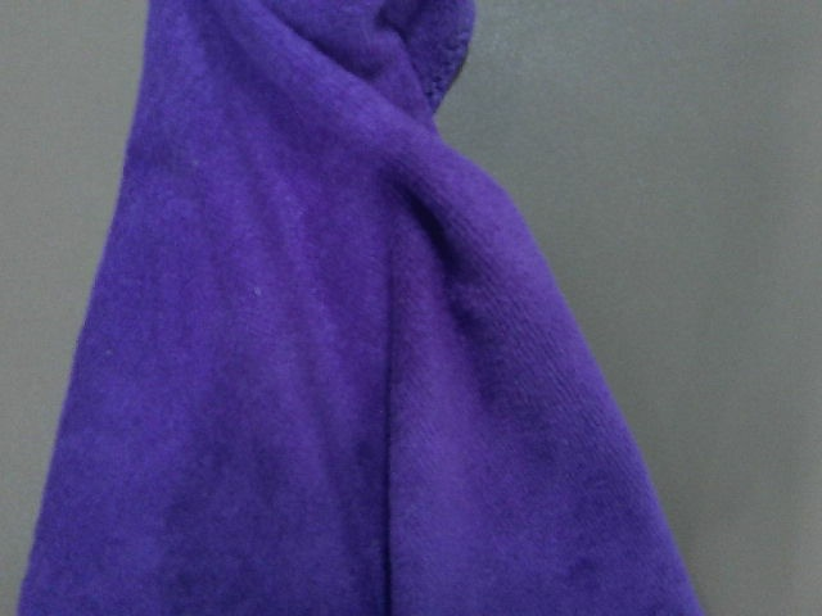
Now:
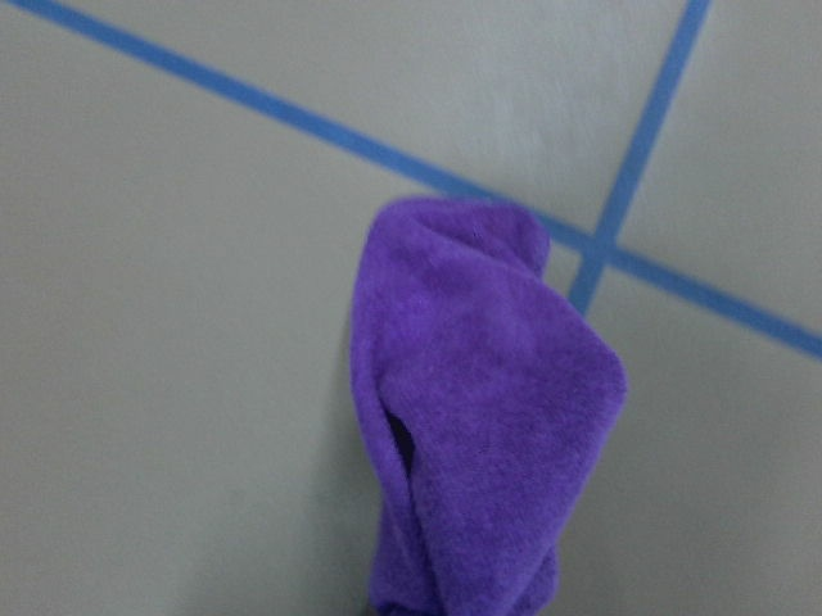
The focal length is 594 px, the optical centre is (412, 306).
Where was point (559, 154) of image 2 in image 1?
out of view
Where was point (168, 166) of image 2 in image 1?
out of view
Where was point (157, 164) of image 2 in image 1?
out of view
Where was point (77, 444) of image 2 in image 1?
out of view
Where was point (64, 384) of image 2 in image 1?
out of view
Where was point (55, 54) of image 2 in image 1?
out of view
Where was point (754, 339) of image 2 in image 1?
out of view
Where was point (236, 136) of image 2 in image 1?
out of view
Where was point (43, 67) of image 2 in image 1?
out of view
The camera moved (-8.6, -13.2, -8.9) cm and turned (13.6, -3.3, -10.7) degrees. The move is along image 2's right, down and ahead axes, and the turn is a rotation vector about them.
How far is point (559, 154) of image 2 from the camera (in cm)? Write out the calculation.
In image 1: out of view, so can't triangulate
Depth ~ 28.8 cm
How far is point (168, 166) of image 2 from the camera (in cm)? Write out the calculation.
In image 1: out of view, so can't triangulate
Depth ~ 29.1 cm
